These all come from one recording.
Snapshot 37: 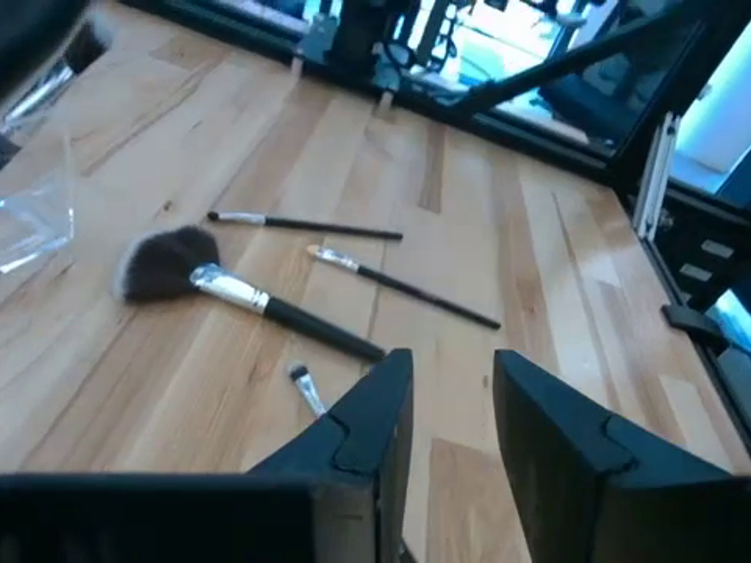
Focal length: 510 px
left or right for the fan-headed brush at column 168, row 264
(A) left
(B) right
(A) left
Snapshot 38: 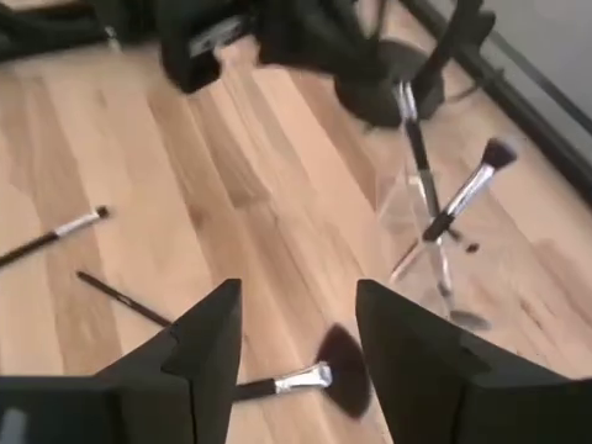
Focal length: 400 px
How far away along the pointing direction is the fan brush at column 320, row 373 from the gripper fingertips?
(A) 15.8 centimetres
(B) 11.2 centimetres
(A) 15.8 centimetres
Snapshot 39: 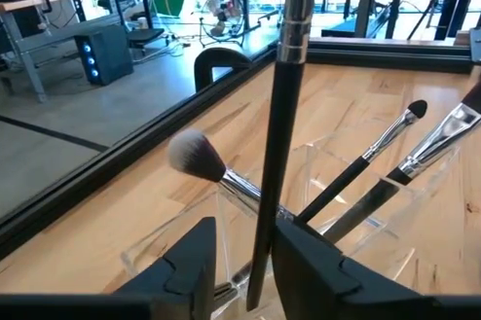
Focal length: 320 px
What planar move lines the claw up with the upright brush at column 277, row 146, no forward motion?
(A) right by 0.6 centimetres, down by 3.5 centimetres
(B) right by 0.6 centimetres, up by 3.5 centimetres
(B) right by 0.6 centimetres, up by 3.5 centimetres
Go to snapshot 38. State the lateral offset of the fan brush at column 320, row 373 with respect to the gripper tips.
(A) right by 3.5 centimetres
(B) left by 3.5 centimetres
(A) right by 3.5 centimetres
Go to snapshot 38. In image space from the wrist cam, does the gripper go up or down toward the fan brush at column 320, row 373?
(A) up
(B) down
(B) down
